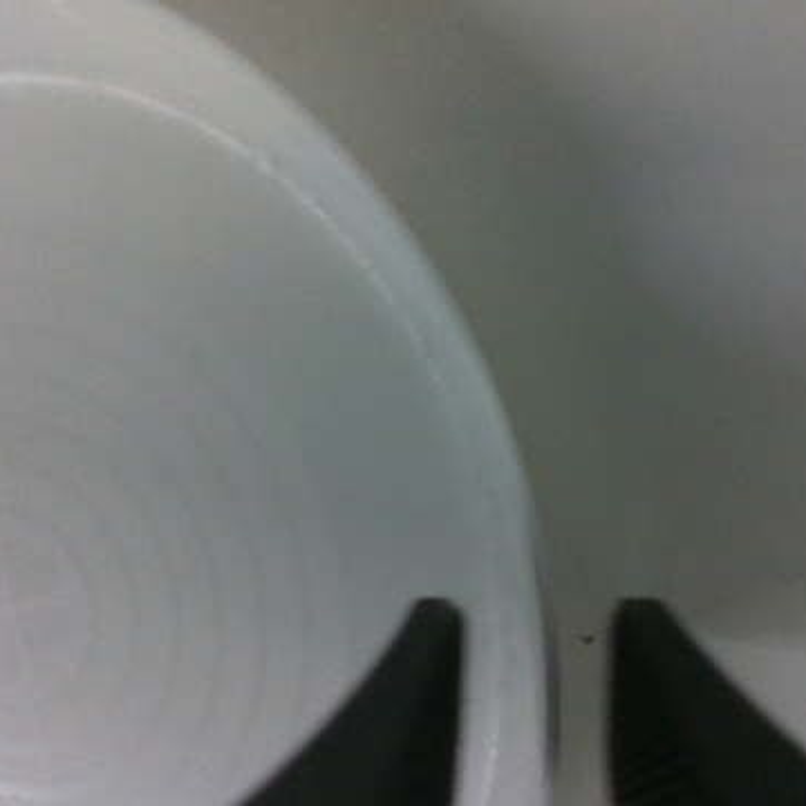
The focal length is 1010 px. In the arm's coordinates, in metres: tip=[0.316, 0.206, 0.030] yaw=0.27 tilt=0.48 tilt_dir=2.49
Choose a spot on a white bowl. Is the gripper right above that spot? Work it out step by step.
White bowl: pixel (57, 448)
Where the gripper would land: (540, 670)
Gap right in the picture ≈ -0.067 m
Gap up in the picture ≈ 0.027 m
Picture right, in the arm's axes = (cos(yaw), sin(yaw)) = (cos(0.27), sin(0.27)) = (0.964, 0.267)
Picture up, in the arm's axes = (-sin(yaw), cos(yaw)) = (-0.267, 0.964)
Move = gap right * picture right + gap up * picture up = -0.067 * (0.964, 0.267) + 0.027 * (-0.267, 0.964) = (-0.072, 0.008) m
Goal = tip + move = (0.316, 0.206) + (-0.072, 0.008) = (0.244, 0.214) m
Distance to move = sqrt((-0.072)^2 + 0.008^2) = 0.072 m
Lined up (within 0.02 m)? 0.072 >= 0.02, so no
